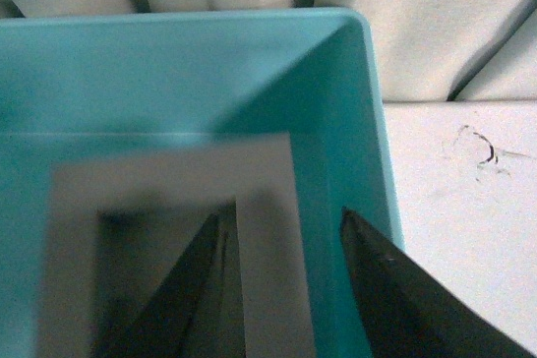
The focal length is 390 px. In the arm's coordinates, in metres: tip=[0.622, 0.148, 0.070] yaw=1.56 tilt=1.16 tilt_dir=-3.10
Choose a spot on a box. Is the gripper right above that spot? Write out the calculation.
Box: at (21, 97)
Spot straight below the gripper: (267, 261)
Error right in the image ≈ -0.150 m
Error up in the image ≈ 0.119 m
Image right, in the arm's axes = (cos(yaw), sin(yaw)) = (cos(1.56), sin(1.56)) = (0.011, 1.000)
Image up, in the arm's axes = (-sin(yaw), cos(yaw)) = (-1.000, 0.011)
Move = error right · image right + error up · image up = -0.150 · (0.011, 1.000) + 0.119 · (-1.000, 0.011) = (-0.121, -0.149) m
New position = tip + move = (0.622, 0.148) + (-0.121, -0.149) = (0.501, -0.001) m
Distance to move = √((-0.121)² + (-0.149)²) = 0.192 m
Lined up (within 0.02 m)? 0.192 ≥ 0.02, so no
